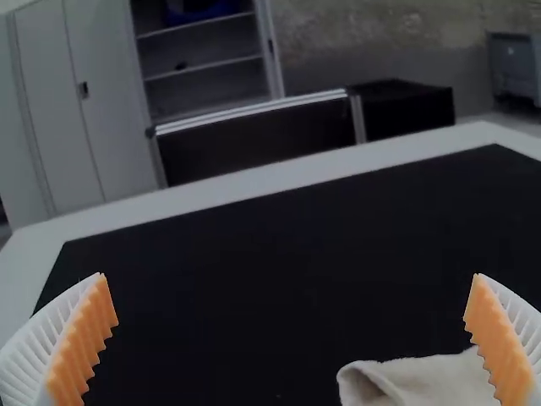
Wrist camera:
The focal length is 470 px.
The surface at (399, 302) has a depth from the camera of 0.50 m.
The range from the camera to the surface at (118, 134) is 3.29 m.
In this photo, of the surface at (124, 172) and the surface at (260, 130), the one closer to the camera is the surface at (260, 130).
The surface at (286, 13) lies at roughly 3.73 m from the camera.
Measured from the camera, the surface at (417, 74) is 4.18 m away.
